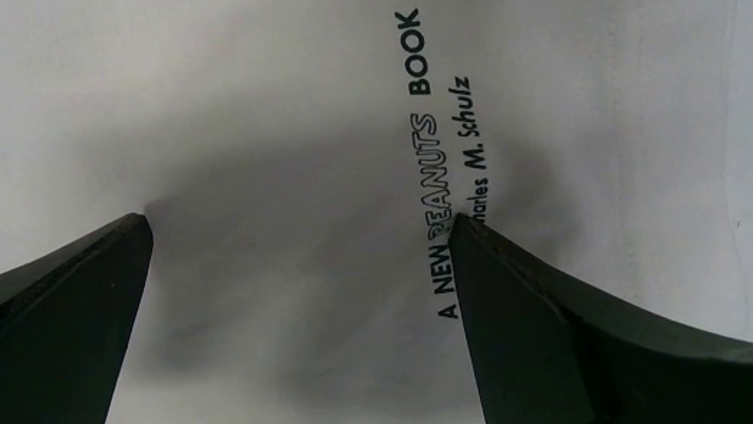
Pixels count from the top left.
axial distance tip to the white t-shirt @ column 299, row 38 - 26 millimetres
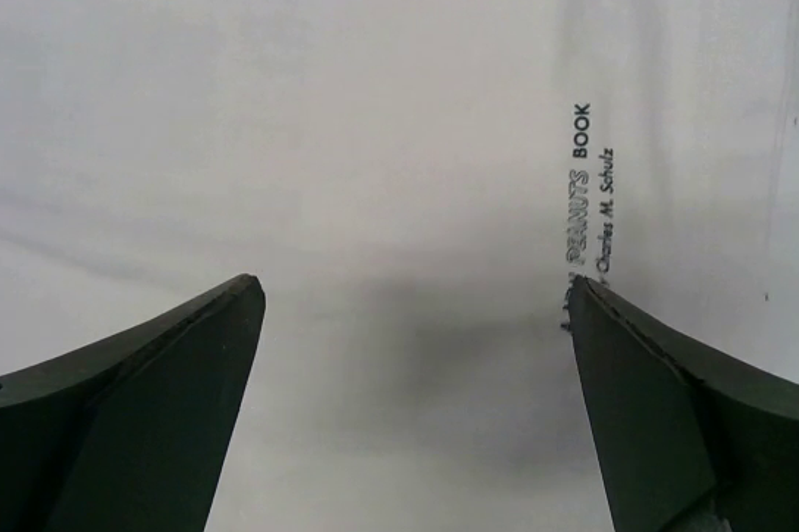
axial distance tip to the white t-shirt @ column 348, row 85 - 101 millimetres
